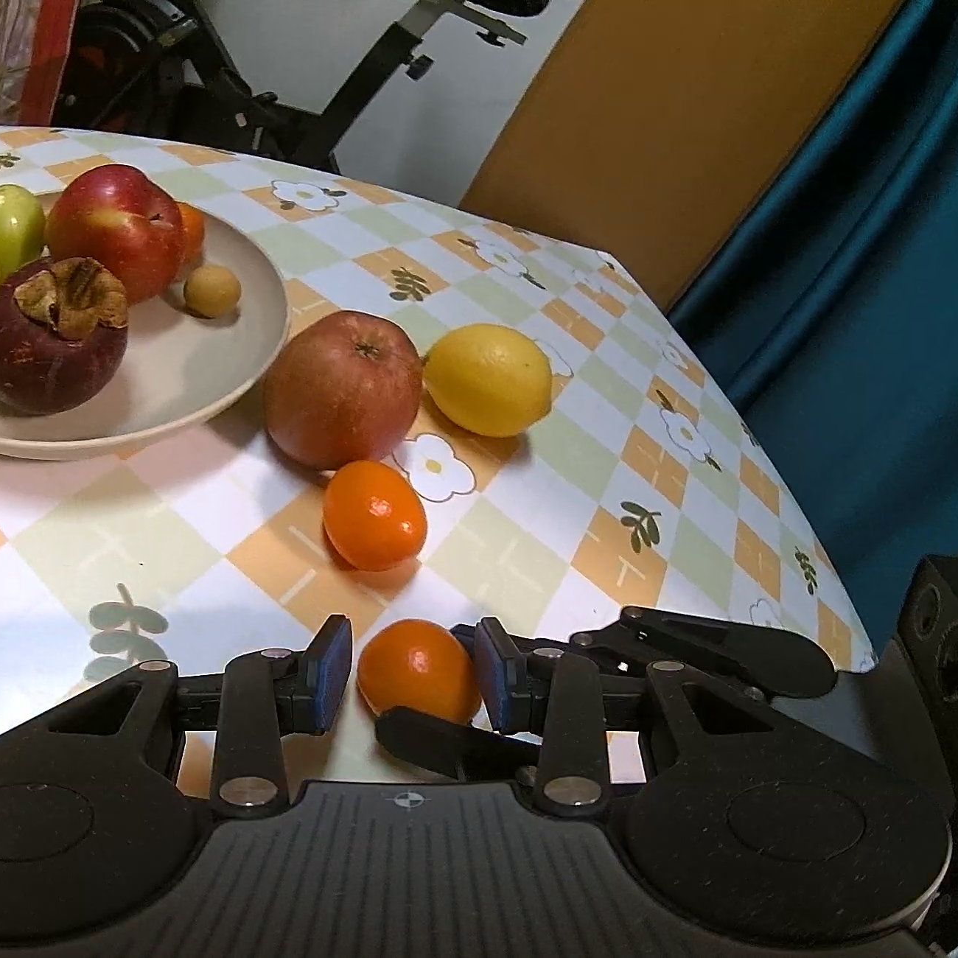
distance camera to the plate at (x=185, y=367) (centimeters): 22.2
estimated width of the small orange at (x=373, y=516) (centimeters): 3.4
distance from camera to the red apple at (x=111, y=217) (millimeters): 177
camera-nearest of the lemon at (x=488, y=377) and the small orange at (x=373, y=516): small orange
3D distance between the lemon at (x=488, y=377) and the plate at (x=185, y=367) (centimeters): 13.5
